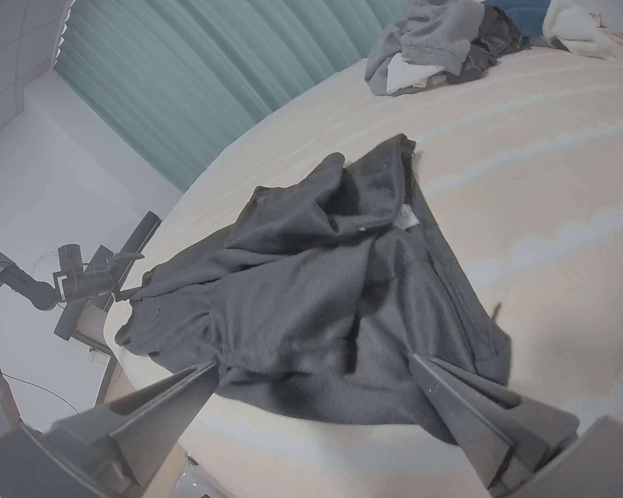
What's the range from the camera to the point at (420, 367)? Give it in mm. 70 mm.
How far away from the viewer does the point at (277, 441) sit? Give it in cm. 8.6 cm.
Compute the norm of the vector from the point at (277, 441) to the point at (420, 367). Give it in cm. 8.5 cm.
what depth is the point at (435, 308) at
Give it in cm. 8.4 cm.
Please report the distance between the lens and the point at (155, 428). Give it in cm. 4.2 cm.
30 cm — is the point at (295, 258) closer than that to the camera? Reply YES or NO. YES.
